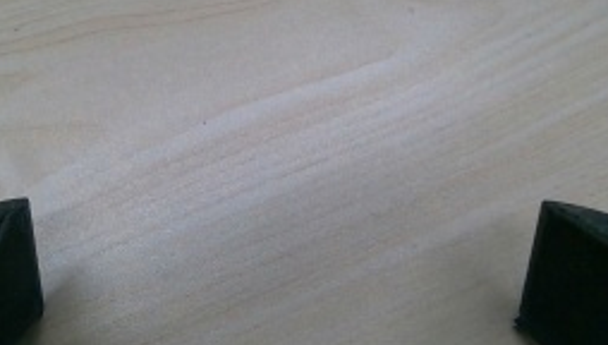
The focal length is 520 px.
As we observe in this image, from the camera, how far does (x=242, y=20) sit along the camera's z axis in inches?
5.35

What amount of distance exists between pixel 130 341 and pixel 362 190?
0.193 feet

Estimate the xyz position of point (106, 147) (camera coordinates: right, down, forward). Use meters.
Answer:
(-0.046, -0.006, 0.115)

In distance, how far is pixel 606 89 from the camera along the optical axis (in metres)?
0.14

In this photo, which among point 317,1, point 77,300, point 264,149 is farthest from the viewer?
point 317,1

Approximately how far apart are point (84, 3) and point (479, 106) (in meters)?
0.10

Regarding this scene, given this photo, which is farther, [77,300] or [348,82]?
[348,82]

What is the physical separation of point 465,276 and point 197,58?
0.262ft

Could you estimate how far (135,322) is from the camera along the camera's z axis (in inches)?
3.90

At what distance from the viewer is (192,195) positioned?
4.43 inches

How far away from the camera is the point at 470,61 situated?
137 mm

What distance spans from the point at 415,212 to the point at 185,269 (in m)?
0.05

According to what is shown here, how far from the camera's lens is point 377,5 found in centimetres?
14.3

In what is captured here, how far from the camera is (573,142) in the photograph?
12.9 cm

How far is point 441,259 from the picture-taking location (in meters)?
0.11

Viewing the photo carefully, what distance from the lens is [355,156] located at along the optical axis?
4.79 inches

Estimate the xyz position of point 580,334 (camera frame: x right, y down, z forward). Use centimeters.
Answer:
(4.1, 2.5, 8.4)

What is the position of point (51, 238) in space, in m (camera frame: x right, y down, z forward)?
(-0.054, 0.014, 0.104)

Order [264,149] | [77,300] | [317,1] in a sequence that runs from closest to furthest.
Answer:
[77,300]
[264,149]
[317,1]

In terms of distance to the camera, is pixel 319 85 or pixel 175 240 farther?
pixel 319 85

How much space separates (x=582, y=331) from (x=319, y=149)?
0.202 feet

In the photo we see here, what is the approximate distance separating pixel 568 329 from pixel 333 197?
0.05 m

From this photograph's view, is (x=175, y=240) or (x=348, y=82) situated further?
(x=348, y=82)
